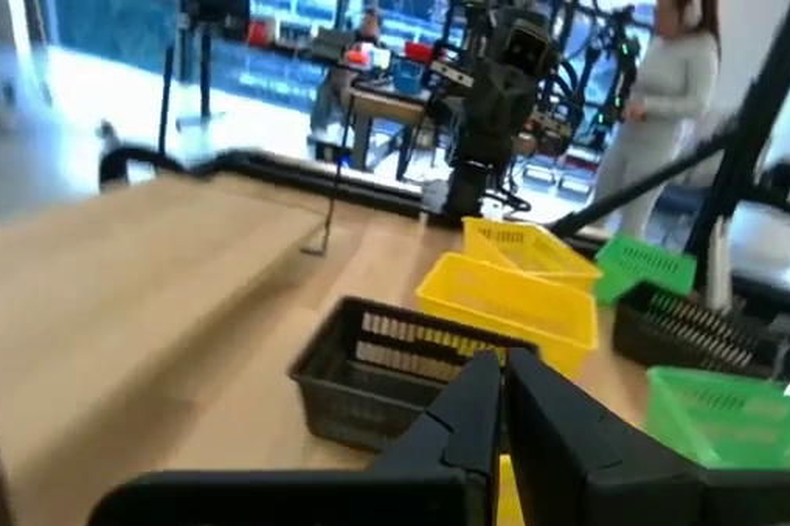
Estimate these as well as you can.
Q1. Sliding the green basket at (725, 419) straight sideways out of the frame, which way is the shorter trip, right or left?
A: left
B: right
A1. B: right

Q2. Suppose the picture is rotated 270 degrees clockwise. Is the green basket at (725, 419) then in the bottom or top half?
A: bottom
B: top
A2. B: top

